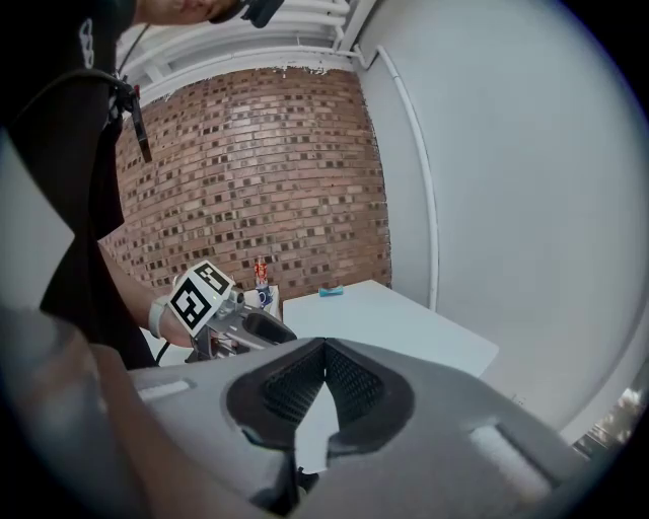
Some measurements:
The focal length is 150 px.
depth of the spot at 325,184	92 centimeters
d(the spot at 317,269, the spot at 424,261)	65 centimeters
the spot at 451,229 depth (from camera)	60 centimeters
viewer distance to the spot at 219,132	69 centimeters
